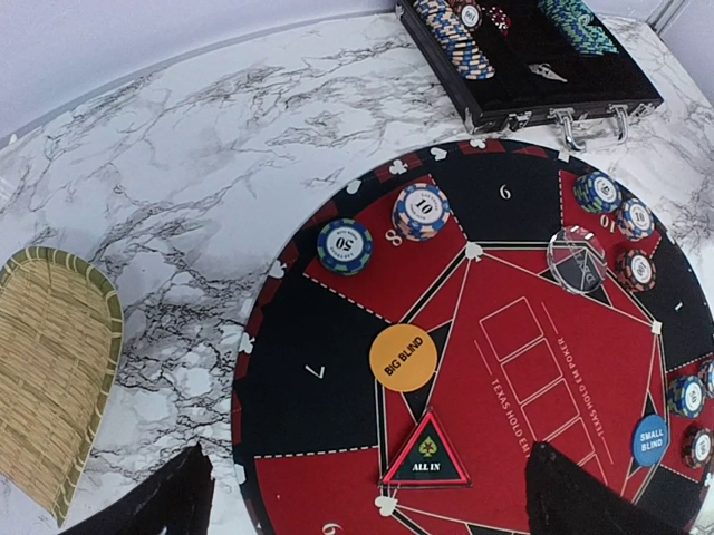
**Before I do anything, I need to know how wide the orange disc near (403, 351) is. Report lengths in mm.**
48 mm, roughly.

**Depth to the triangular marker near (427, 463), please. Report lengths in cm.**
About 24.1 cm from the camera.

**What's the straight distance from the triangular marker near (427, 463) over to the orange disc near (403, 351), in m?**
roughly 0.083 m

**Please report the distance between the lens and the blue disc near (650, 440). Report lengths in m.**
0.248 m or so.

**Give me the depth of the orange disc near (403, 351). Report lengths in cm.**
Roughly 26.3 cm from the viewpoint.

